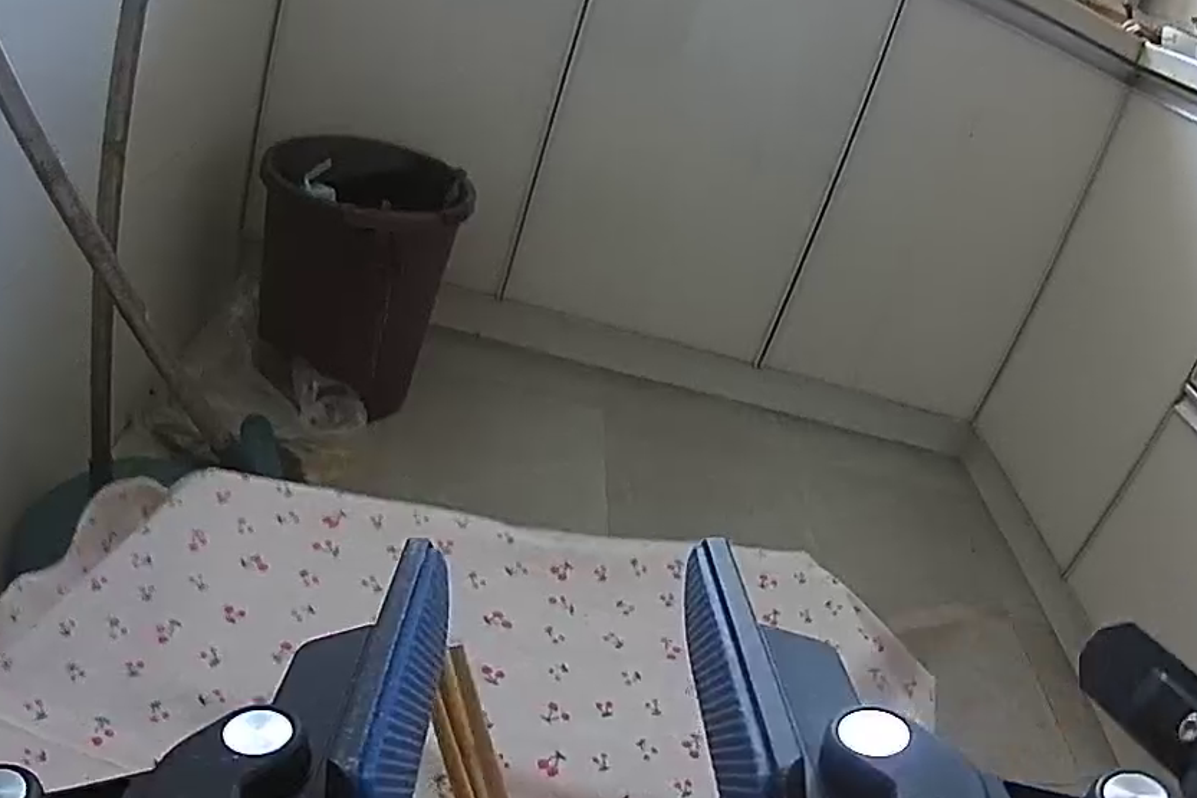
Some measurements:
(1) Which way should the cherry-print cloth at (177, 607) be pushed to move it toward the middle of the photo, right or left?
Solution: Right.
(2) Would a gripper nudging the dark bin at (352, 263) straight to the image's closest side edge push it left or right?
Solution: Left.
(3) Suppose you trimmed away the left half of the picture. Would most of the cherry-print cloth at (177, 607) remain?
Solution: No.
